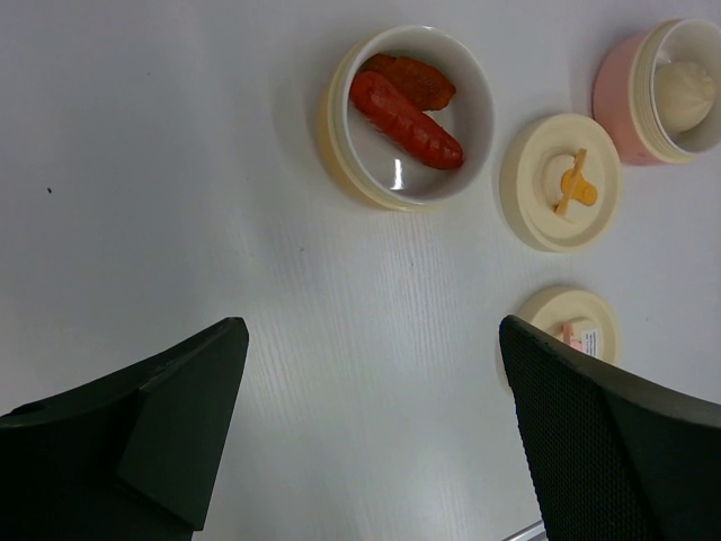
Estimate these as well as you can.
Input: Of the spot at pixel x=278, y=227 and the spot at pixel x=552, y=171, which one is farther from the camera? Tell me briefly.
Output: The spot at pixel x=552, y=171, by depth.
Input: How far are the spot at pixel x=604, y=58 and the spot at pixel x=670, y=150 from each other? Tell me briefly.
Output: 4 inches or so.
Input: Using depth, how far is the spot at pixel x=278, y=227 from the spot at pixel x=486, y=159? Tell me briefly.
Output: 6 inches or so.
Input: Ranking the spot at pixel x=486, y=159 and the spot at pixel x=670, y=150 by distance from the camera, which comes out farther? Tell me briefly.
Output: The farther one is the spot at pixel x=670, y=150.
Input: If I'm looking through this camera, how far away is the spot at pixel x=426, y=523? Tell me briefly.
Output: Estimated at 14 inches.
Input: Can you estimate how far the spot at pixel x=552, y=171 is from the spot at pixel x=348, y=460? Tell me briefly.
Output: About 11 inches.
Input: 35 inches — is the spot at pixel x=604, y=58 closer than that to the camera?
Output: Yep.
Input: Is the separation between the spot at pixel x=348, y=460 and the camera under 20 inches?
Output: Yep.
